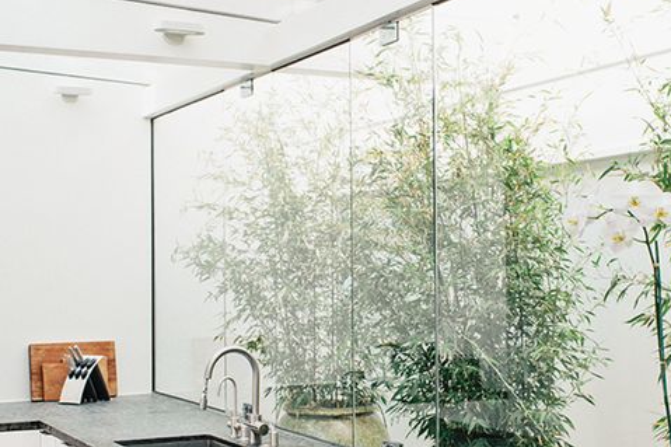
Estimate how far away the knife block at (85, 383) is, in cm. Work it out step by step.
Opposite edges: (60, 394), (110, 394)
Physical span ≈ 23.6 cm
Span in pixels = 110 - 60 = 50 px
Focal length ≈ 1110 px
Depth = focal length · physical span / span in pixels = 1110 · 23.6 / 50 = 523.9 cm
